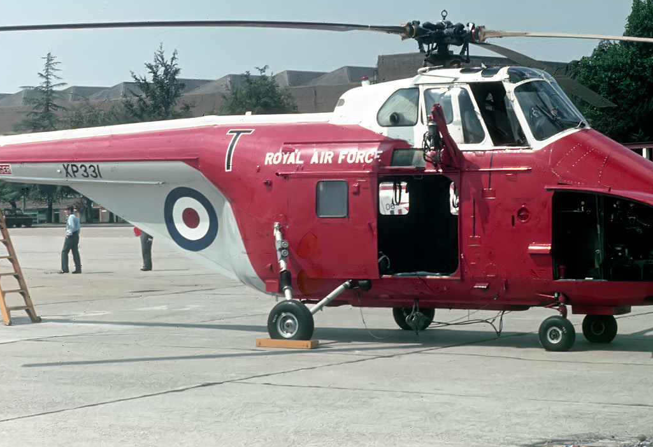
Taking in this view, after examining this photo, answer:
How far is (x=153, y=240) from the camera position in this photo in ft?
123

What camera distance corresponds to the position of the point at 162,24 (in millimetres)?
10225

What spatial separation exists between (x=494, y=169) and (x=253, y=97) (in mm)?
62155

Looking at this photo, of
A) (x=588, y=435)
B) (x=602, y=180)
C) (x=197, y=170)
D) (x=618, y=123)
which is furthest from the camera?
(x=618, y=123)

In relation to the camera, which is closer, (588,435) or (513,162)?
(588,435)

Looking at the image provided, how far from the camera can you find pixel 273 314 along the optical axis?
12.3m

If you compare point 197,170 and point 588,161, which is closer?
point 588,161

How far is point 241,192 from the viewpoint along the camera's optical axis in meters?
12.9

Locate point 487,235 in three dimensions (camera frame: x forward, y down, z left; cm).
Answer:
(1162, 14, -191)

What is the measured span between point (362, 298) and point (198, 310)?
523cm

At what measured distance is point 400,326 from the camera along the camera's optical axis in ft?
46.0

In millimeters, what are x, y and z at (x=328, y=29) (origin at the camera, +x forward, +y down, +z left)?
(10874, -2199, -23)

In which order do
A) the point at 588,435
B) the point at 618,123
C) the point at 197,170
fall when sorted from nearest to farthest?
the point at 588,435
the point at 197,170
the point at 618,123

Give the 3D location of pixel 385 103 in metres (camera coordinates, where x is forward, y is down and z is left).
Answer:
(12.37, -1.53, -0.75)

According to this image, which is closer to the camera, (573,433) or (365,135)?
(573,433)

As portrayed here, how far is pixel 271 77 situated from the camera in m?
77.6

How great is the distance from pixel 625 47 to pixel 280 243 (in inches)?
2120

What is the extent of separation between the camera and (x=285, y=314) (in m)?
12.2

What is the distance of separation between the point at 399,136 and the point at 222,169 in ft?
8.20

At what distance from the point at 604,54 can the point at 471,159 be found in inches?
2122

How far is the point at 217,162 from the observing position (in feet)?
42.7

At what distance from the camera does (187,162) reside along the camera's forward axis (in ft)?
43.5

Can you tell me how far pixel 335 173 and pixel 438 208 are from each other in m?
1.57
